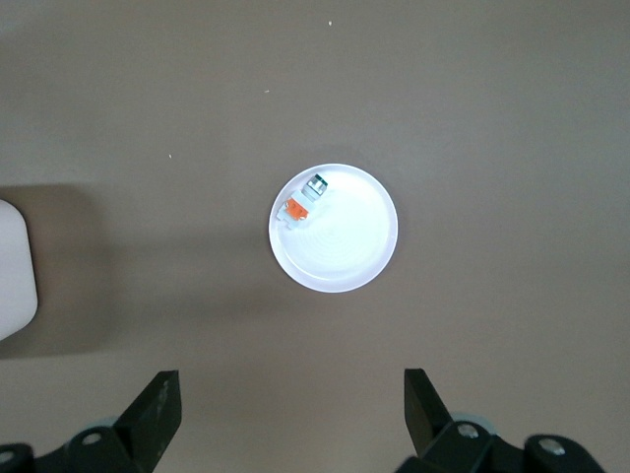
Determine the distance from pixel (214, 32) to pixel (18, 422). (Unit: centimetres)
roughly 66.3 centimetres
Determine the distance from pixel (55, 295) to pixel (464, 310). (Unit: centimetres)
roughly 61.9 centimetres
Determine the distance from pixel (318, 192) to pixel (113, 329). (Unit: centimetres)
roughly 37.4 centimetres
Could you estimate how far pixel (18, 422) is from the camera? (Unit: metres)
Approximately 0.591 metres.
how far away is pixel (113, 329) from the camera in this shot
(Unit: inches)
Looks like 22.7 inches.
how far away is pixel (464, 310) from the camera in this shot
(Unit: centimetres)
It's roughly 57.8 centimetres from the lens.
